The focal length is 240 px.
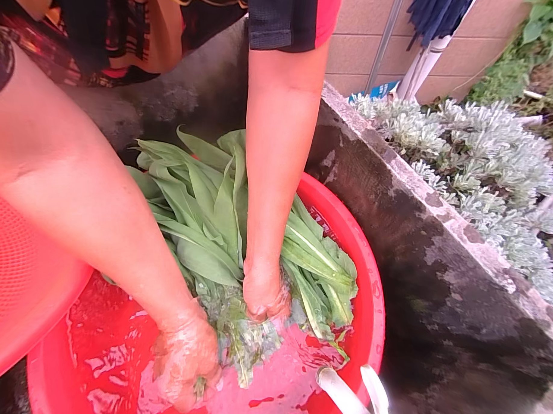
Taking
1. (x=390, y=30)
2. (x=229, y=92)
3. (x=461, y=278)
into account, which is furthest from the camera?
(x=390, y=30)

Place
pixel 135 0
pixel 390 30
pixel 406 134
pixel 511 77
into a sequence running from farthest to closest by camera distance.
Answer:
1. pixel 511 77
2. pixel 390 30
3. pixel 406 134
4. pixel 135 0

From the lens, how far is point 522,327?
22.5 centimetres

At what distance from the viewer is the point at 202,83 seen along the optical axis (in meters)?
0.437

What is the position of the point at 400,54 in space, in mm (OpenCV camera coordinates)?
(500, -614, 958)

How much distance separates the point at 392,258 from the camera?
328 millimetres

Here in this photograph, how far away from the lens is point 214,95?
0.466 meters

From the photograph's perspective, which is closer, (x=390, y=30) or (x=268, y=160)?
(x=268, y=160)

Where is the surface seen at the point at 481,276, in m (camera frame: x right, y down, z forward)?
(0.206, 0.070, 0.238)

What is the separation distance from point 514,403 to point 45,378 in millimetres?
440

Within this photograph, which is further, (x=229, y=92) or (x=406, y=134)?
(x=406, y=134)

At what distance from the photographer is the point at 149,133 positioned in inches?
17.68

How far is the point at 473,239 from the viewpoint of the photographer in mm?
246

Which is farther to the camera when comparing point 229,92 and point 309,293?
point 229,92

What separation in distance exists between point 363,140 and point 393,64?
95.2 centimetres

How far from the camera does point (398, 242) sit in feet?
1.014

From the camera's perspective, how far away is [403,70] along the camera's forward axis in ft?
3.324

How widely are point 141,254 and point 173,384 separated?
154 millimetres

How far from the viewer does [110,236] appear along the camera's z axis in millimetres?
218

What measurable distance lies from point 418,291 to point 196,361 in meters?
0.288

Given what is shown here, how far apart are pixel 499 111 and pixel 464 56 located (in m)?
0.515

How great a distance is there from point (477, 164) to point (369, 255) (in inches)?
17.38

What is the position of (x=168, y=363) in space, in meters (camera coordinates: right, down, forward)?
(-0.121, 0.176, 0.267)
